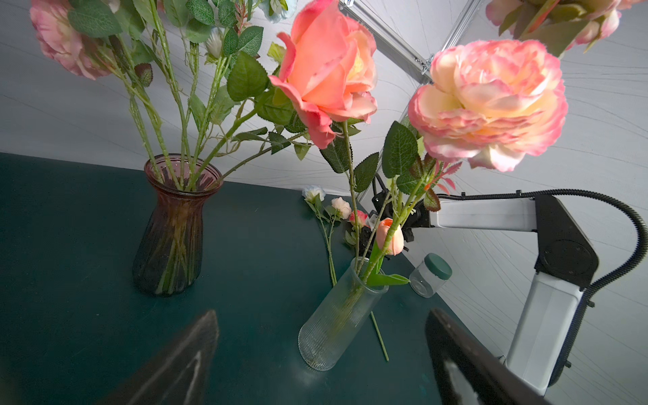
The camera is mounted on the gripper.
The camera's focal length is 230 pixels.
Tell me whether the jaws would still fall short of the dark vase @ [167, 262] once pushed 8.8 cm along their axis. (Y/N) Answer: Y
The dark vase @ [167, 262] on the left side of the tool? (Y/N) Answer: Y
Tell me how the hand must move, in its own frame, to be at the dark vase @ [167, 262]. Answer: 24.4 cm left / 16.3 cm down / 21.4 cm forward
